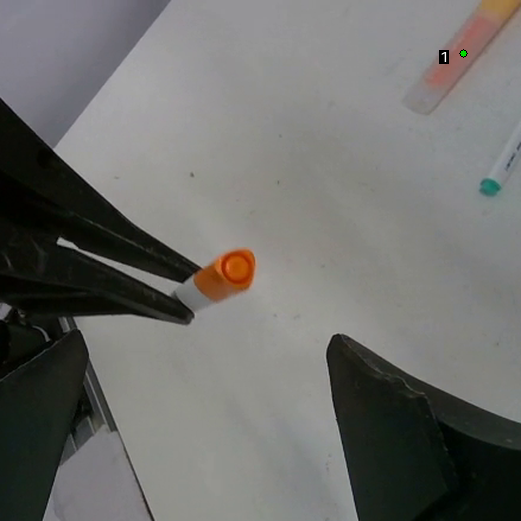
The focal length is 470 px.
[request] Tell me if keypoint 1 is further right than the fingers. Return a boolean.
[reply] true
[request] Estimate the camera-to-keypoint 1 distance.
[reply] 332 mm
